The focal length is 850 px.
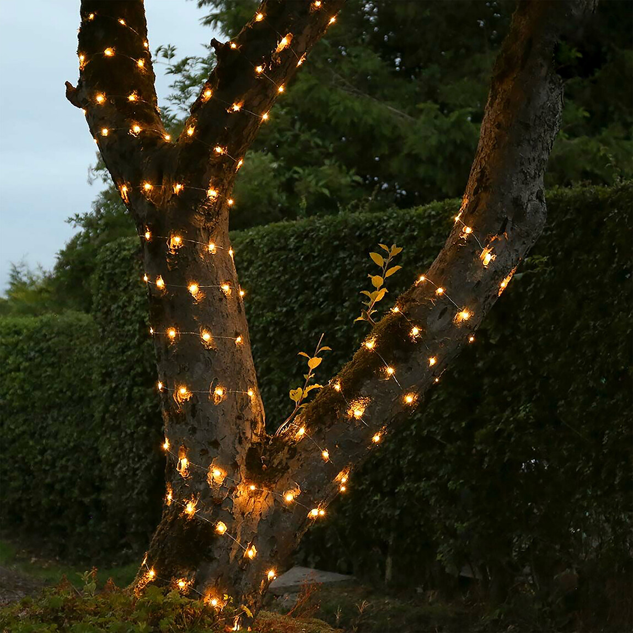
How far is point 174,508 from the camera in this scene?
3.12m

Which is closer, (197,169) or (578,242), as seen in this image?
(197,169)

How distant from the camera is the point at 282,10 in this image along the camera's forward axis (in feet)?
10.5

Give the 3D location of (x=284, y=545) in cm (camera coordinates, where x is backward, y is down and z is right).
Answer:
(-311, 83, -12)

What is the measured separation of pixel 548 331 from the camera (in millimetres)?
4684

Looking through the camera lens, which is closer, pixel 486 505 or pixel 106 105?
pixel 106 105

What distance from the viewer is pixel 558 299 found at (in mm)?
4664

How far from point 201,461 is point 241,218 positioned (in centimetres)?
624

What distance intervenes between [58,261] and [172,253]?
8339 millimetres

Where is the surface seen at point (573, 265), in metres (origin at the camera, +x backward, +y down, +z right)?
(-4.62, -0.28, 1.40)

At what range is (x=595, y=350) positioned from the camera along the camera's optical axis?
14.7 feet

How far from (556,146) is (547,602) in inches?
225

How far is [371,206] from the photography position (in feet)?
30.5

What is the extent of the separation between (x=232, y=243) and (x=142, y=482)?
6.88 ft

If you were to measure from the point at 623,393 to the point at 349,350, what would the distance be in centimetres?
183

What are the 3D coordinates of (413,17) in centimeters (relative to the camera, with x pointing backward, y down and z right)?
(-1039, -365, 119)

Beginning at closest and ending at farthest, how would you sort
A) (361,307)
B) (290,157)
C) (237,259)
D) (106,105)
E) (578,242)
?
1. (106,105)
2. (578,242)
3. (361,307)
4. (237,259)
5. (290,157)

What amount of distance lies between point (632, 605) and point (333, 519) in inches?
78.8

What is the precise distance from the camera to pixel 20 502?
8.59m

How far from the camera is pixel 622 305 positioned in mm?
4391

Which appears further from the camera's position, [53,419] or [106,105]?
[53,419]

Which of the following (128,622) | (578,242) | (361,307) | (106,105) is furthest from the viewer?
(361,307)

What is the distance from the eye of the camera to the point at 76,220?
35.4 ft
